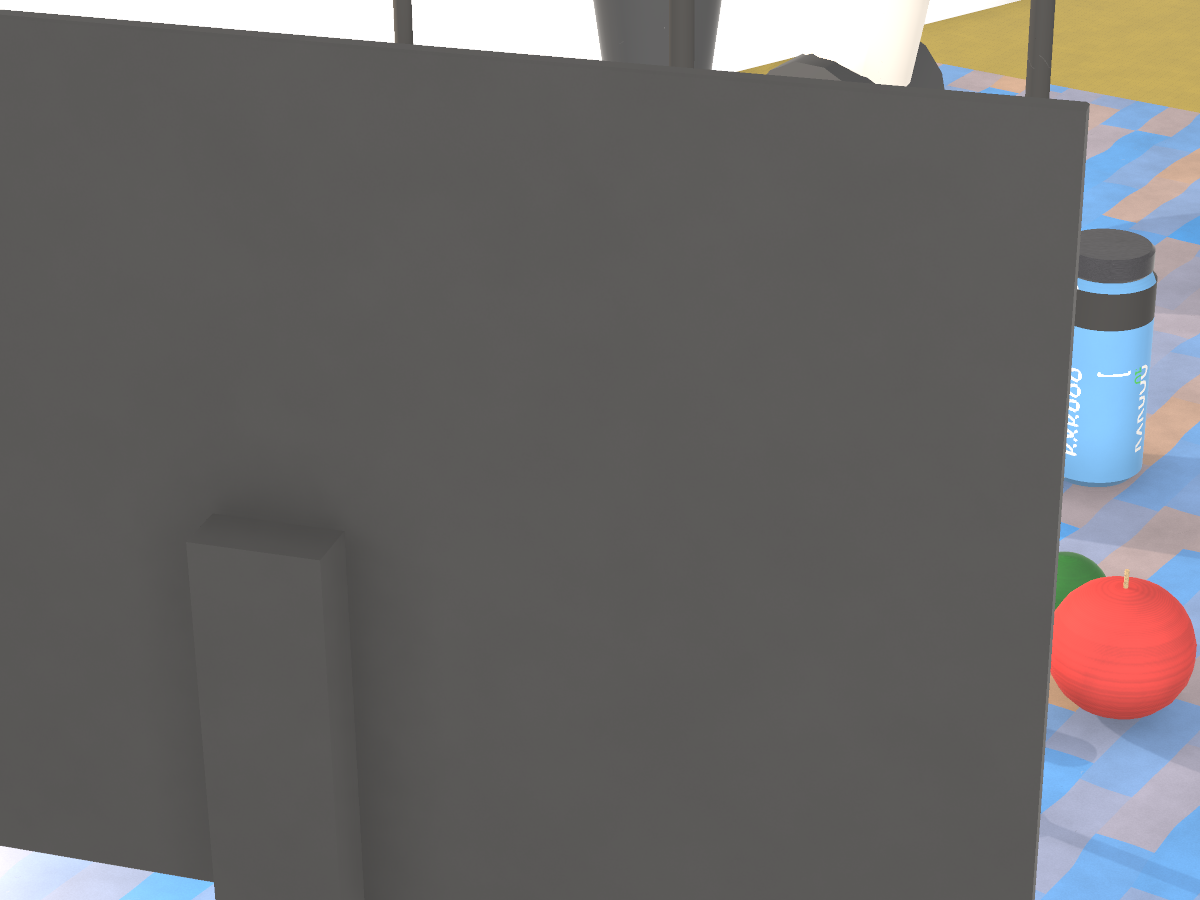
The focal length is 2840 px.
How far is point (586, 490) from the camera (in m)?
1.05
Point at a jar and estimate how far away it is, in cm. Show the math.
Position in the image: (1110, 357)
Endpoints: (1103, 486), (1120, 230)
Size in the image = sqrt((1120 - 1103)^2 + (486 - 230)^2) = 257 px
Real size ≈ 15.7 cm
Distance from the camera = focal length * real size / size in the image = 2840 * 15.7 / 257 = 173.5 cm
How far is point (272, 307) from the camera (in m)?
1.06
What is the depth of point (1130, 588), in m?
1.48
